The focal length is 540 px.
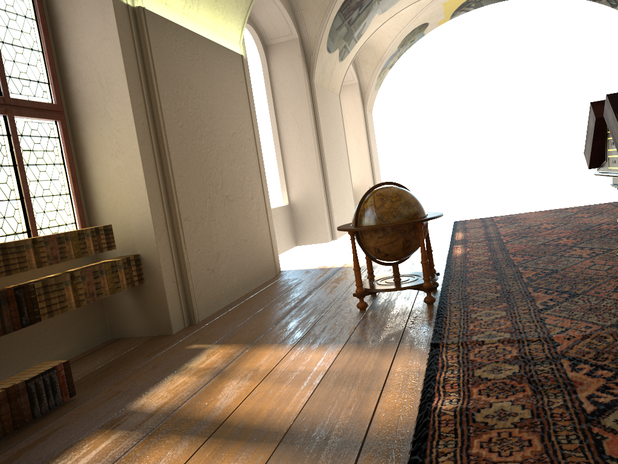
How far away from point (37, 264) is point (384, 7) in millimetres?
13990

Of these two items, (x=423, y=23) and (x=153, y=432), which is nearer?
(x=153, y=432)

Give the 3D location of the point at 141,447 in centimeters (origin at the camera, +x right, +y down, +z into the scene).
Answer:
(-110, 135, 352)

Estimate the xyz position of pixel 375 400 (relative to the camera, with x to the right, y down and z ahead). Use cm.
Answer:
(46, 109, 370)

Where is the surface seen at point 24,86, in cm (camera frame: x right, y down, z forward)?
(-313, -172, 589)

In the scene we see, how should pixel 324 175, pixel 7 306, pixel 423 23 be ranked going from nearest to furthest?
pixel 7 306, pixel 324 175, pixel 423 23

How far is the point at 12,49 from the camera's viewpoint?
580 cm

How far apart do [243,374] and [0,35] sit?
14.4ft

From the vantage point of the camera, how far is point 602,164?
6.05 m

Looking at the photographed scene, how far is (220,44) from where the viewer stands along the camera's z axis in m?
8.64

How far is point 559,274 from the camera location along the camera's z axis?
6463 mm

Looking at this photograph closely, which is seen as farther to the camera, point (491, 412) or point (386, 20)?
point (386, 20)

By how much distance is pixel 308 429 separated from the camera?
3424mm

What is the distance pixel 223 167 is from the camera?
27.0ft

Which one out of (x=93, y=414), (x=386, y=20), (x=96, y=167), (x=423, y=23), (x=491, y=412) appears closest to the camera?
(x=491, y=412)

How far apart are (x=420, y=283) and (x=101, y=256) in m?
3.92

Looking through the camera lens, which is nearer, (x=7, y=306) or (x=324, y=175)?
(x=7, y=306)

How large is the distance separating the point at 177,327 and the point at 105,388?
5.90 ft

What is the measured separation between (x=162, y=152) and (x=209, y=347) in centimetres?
255

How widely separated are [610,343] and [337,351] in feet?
7.21

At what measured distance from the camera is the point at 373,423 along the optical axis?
3.37 metres

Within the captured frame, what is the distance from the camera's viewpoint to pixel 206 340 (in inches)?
236

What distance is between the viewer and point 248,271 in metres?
8.66
